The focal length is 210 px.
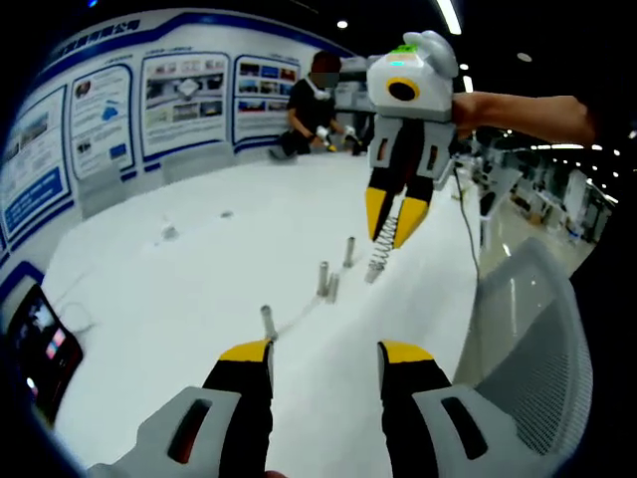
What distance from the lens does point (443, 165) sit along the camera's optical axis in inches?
5.89

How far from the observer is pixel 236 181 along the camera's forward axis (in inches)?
31.34

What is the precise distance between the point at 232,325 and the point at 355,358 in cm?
16.6

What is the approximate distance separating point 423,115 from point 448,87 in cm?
3.8

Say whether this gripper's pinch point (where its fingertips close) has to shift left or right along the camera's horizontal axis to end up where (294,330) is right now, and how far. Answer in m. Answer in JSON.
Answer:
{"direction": "left", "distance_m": 0.040}

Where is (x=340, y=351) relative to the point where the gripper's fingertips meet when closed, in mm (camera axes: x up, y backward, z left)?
(-73, -120, -20)

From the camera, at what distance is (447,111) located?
12.9 cm

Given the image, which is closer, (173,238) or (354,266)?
(354,266)

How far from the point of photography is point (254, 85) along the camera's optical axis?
1805 millimetres

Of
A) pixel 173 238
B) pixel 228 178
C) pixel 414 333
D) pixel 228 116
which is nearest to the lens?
pixel 414 333

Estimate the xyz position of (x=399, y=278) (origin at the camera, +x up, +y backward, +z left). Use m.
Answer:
(-0.061, -0.357, -0.139)

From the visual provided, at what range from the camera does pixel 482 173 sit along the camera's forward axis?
3936 millimetres

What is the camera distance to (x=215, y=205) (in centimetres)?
58.2

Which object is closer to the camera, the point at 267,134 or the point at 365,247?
the point at 365,247

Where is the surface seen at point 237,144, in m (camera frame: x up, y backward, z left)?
(1.120, -2.068, 0.954)

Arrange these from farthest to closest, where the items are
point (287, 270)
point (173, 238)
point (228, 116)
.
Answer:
point (228, 116) → point (173, 238) → point (287, 270)

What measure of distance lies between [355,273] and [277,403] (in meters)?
0.249

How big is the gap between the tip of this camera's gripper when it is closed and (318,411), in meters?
0.125

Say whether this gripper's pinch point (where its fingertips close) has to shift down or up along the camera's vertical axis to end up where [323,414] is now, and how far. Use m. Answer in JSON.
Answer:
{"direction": "down", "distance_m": 0.116}

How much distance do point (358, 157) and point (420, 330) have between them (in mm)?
1446

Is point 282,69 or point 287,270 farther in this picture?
point 282,69

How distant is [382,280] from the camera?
35.2 cm

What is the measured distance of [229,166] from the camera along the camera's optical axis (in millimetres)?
1054

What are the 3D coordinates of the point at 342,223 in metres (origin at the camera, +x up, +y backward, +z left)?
(0.051, -0.521, -0.052)

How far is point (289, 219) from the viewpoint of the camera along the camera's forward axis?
523 mm

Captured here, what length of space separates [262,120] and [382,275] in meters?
2.490

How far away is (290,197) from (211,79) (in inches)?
77.31
